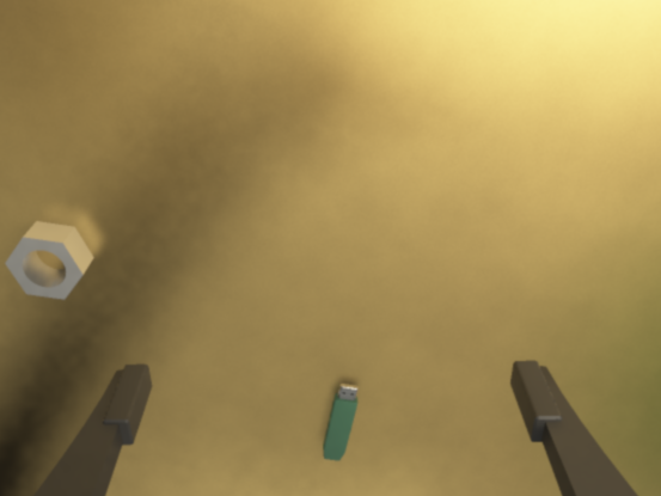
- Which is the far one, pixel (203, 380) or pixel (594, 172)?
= pixel (203, 380)
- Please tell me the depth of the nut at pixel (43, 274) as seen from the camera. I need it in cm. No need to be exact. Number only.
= 26
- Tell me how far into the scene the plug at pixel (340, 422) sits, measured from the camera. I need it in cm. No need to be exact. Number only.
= 30
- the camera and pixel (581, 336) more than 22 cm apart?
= yes
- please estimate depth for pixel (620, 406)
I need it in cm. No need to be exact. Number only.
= 30
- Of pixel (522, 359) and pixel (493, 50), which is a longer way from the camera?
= pixel (522, 359)
